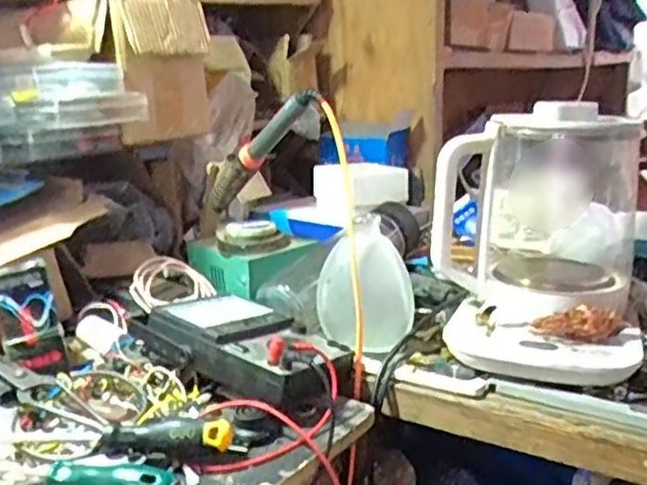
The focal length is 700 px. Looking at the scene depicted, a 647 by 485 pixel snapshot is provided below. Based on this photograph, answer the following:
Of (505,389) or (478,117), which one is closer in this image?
(505,389)

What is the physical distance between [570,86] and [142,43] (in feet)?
4.319

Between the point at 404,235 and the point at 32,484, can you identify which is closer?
the point at 32,484

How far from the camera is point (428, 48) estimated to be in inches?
42.68

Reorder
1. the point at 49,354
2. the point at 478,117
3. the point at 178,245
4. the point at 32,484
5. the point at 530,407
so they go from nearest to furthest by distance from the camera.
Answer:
1. the point at 32,484
2. the point at 530,407
3. the point at 49,354
4. the point at 178,245
5. the point at 478,117

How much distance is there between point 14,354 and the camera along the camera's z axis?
0.631 m

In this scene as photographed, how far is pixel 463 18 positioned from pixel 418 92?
15.2 centimetres

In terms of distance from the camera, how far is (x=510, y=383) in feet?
1.922

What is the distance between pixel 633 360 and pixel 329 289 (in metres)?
0.274

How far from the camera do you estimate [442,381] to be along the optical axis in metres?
0.612

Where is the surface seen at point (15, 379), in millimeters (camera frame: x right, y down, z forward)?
(-262, 117, 600)

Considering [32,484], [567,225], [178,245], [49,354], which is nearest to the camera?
[32,484]

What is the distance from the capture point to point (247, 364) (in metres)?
0.580

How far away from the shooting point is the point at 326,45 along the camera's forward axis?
3.942 ft

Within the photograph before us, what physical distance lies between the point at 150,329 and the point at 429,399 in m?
0.257

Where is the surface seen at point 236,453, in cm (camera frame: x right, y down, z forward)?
(-6.7, 16.3, 54.1)

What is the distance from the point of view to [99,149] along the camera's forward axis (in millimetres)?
753

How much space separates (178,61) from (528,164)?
0.398 m

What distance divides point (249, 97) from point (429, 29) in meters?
0.316

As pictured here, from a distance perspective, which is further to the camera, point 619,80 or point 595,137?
point 619,80

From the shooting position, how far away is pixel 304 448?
1.770ft

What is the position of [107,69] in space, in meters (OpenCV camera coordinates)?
(-0.220, -0.176, 0.719)

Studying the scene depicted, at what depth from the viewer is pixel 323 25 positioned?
46.36 inches
